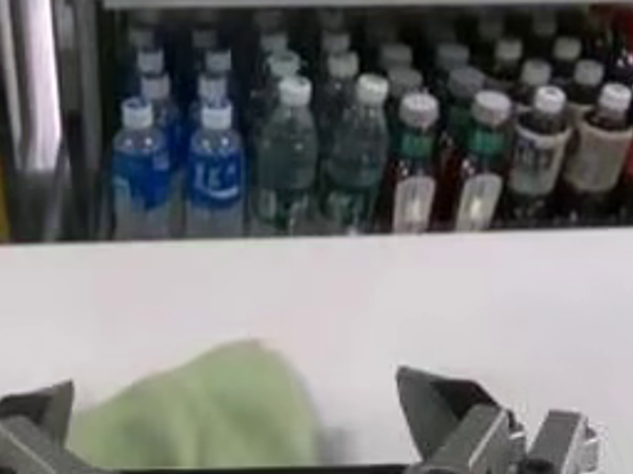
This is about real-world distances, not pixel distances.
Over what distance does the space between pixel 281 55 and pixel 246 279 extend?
0.683 metres

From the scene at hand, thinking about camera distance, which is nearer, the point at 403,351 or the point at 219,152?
the point at 403,351

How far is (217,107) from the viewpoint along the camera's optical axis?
85.7 centimetres

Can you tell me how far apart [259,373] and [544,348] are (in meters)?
0.091

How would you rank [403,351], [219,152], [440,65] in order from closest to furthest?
1. [403,351]
2. [219,152]
3. [440,65]

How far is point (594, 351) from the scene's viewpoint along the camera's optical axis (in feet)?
0.877

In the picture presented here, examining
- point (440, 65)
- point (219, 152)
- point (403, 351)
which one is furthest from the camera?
point (440, 65)

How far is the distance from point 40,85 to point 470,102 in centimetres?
47.3

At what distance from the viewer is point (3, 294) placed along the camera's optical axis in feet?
0.835

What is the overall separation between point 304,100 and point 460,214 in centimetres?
23.5

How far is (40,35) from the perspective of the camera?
66.1 cm

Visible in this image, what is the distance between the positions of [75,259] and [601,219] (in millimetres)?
820

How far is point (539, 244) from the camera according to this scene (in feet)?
1.019

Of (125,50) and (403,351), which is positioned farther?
(125,50)

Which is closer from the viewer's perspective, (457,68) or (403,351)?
(403,351)

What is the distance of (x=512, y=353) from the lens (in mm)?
263

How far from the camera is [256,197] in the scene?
896 millimetres

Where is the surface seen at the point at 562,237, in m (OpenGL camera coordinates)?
(0.090, 0.000, -0.316)

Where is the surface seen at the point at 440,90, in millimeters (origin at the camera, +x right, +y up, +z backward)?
(141, 171, -967)

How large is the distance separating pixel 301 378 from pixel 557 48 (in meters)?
0.867

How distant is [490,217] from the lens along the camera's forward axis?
0.958 metres

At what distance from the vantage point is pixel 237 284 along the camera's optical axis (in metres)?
0.272

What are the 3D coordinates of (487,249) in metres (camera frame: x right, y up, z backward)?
(0.061, -0.004, -0.305)
